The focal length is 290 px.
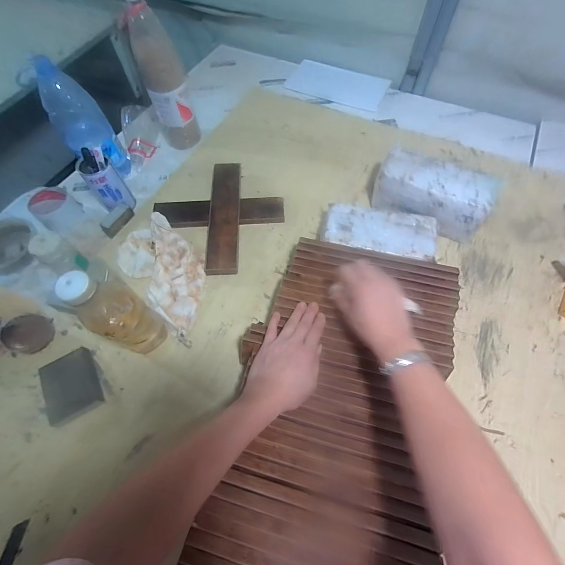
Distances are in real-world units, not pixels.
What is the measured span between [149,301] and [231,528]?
37.2cm

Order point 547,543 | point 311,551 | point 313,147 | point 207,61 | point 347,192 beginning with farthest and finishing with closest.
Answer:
point 207,61, point 313,147, point 347,192, point 311,551, point 547,543

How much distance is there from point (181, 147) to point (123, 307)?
1.791 ft

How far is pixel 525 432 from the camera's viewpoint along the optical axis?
1.451 ft

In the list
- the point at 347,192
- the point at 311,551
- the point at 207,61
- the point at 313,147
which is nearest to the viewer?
the point at 311,551

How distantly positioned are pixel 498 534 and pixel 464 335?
0.36m

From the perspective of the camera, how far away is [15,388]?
47.9 cm

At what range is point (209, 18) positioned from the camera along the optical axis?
0.98m

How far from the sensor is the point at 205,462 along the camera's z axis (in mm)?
308

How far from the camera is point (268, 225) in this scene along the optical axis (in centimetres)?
62.6

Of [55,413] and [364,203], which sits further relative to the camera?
[364,203]

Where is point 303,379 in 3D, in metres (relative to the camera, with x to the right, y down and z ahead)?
(0.028, 0.130, 0.393)

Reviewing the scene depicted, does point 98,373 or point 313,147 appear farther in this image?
point 313,147

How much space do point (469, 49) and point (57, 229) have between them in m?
1.10

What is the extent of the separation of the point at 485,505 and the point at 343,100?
3.088 ft

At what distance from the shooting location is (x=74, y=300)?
326 mm

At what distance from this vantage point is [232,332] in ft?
1.72

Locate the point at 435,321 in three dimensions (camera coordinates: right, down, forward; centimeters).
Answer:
(24.1, 6.1, 46.2)

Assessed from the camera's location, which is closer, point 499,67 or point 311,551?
point 311,551

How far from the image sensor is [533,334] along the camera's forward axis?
1.689 ft

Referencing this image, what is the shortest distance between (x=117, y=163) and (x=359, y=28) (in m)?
0.78

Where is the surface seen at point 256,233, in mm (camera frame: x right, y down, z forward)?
(-54, -103, 614)

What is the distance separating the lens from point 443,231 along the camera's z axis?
582 millimetres
